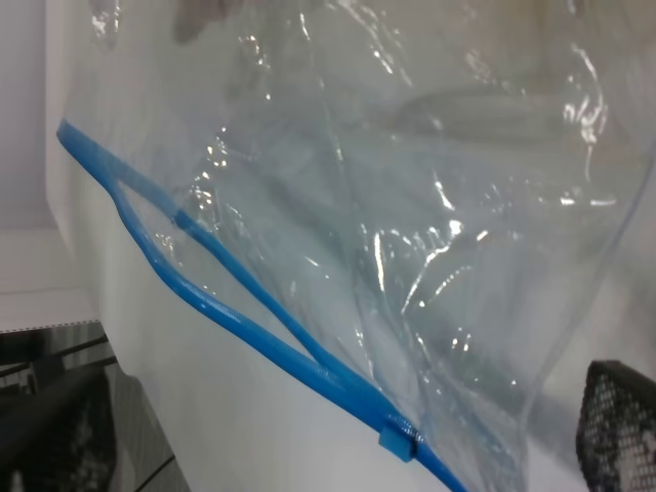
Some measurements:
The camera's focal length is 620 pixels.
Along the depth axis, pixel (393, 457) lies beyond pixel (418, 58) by 0.034 m.
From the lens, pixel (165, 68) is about 0.368 m away.
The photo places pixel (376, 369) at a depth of 0.218 m.
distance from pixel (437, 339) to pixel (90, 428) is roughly 0.106 m
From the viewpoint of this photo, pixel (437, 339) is 0.190 m away.
